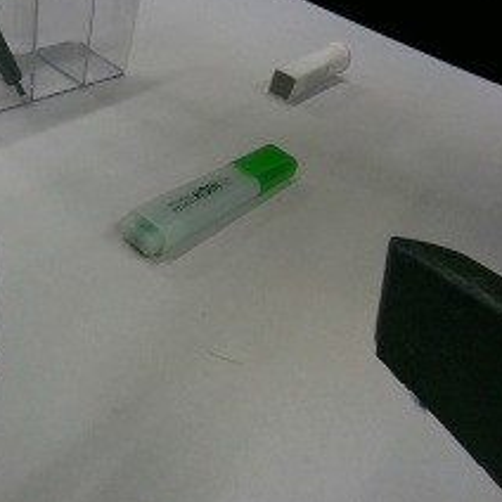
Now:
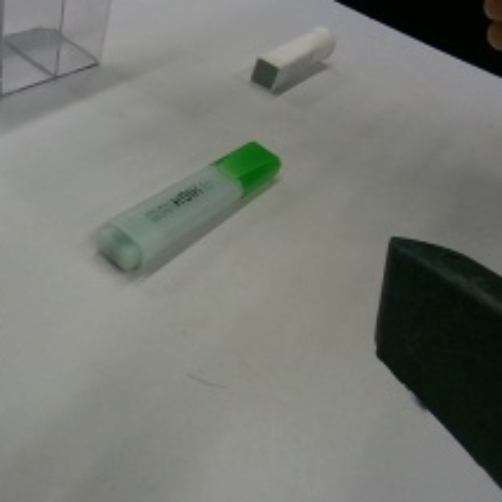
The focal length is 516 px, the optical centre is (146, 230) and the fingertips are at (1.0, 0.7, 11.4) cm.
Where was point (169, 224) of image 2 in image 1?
[190, 214]
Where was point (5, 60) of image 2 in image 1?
[37, 70]
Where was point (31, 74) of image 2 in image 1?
[61, 82]
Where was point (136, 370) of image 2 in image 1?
[157, 345]
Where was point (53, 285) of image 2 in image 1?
[79, 267]
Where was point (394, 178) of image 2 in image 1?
[407, 182]
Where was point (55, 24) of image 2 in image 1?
[83, 39]
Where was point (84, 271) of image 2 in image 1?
[109, 255]
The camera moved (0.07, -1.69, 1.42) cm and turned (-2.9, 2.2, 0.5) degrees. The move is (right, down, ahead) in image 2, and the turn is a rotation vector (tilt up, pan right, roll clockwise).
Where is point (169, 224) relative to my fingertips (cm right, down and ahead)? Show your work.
In image 1: (190, 214)
Lens distortion: small
Corrected for the turn = (190, 214) rotated by (2.9, -2.2, -0.5) degrees = (170, 188)
Parallax in y = 188 − 224 = -36 px
Pixels from centre = 188 − 230 = -42 px
Depth = (focal length × move down − pixels from centre × move ahead) / parallax = (516 × (-1.69) − (-42) × 1.42) / (-36) = (-872.04 − (-59.64)) / (-36) = -812.4 / (-36) = 22.6 cm
Right of the camera = (x − centre x) × depth / focal length = (169 − 146) × 22.6 / 516 = 1.0 cm
Down from the camera = (y − centre y) × depth / focal length = (224 − 230) × 22.6 / 516 = -0.3 cm
Offset = (right, down, depth) − fingertips = (1.0, -0.3, 22.6) − (1.0, 0.7, 11.4) = (0.0, -1.0, 11.2) cm
If I closed now, would that point be between the fingertips? no
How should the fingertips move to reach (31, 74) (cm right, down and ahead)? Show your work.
In image 1: (61, 82)
Lens distortion: small
Corrected for the turn = (61, 82) rotated by (2.9, -2.2, -0.5) degrees = (38, 53)
Parallax in y = 53 − 74 = -21 px
Pixels from centre = 53 − 230 = -177 px
Depth = (focal length × move down − pixels from centre × move ahead) / parallax = (516 × (-1.69) − (-177) × 1.42) / (-21) = (-872.04 − (-251.34)) / (-21) = -620.7 / (-21) = 29.6 cm
Right of the camera = (x − centre x) × depth / focal length = (31 − 146) × 29.6 / 516 = -6.6 cm
Down from the camera = (y − centre y) × depth / focal length = (74 − 230) × 29.6 / 516 = -8.9 cm
Offset = (right, down, depth) − fingertips = (-6.6, -8.9, 29.6) − (1.0, 0.7, 11.4) = (-7.6, -9.6, 18.2) cm
If I closed now, would that point be between the fingertips? no
